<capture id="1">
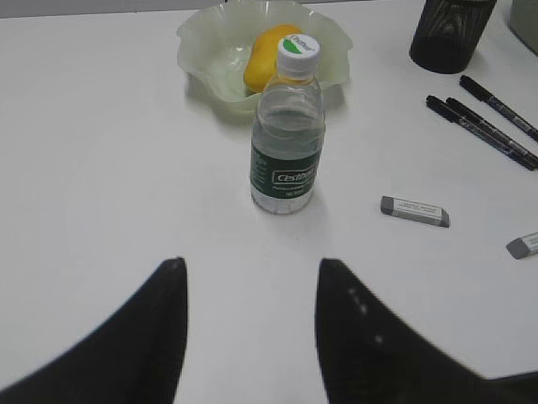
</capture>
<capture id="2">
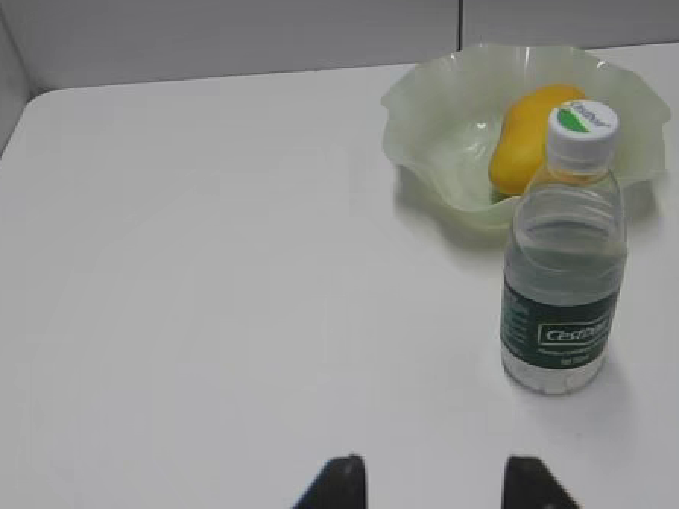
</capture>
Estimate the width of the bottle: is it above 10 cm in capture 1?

no

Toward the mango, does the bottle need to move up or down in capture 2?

up

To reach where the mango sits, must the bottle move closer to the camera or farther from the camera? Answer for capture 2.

farther

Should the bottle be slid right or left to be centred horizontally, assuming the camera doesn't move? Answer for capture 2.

left

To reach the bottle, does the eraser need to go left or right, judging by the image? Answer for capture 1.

left

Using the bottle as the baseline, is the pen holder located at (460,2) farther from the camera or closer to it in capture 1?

farther

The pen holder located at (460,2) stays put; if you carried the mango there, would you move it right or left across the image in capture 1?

right

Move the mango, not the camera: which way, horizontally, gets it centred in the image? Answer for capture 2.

left

